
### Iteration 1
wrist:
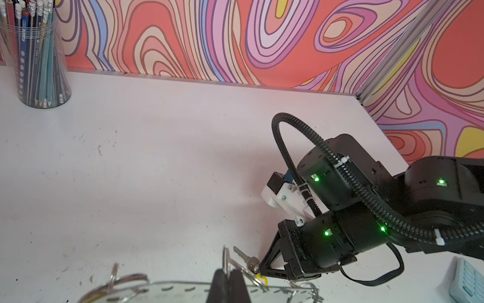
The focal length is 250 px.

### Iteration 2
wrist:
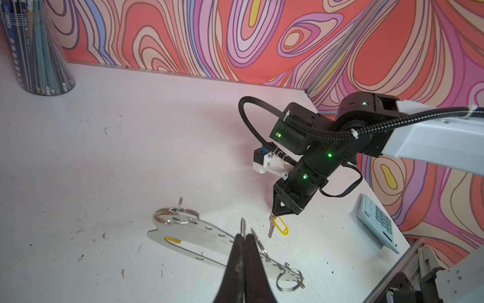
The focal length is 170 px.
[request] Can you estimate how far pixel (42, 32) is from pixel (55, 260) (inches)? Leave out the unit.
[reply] 14.0
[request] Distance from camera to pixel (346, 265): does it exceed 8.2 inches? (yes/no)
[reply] yes
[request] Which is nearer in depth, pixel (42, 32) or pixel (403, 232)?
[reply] pixel (42, 32)
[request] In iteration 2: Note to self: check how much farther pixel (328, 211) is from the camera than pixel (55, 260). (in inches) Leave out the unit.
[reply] 10.0
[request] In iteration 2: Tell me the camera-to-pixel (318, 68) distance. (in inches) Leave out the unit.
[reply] 33.1
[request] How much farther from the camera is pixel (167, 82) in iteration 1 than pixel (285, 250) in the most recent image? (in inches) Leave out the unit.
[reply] 8.7
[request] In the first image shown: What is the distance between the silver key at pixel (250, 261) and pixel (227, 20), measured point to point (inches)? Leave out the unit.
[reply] 19.8
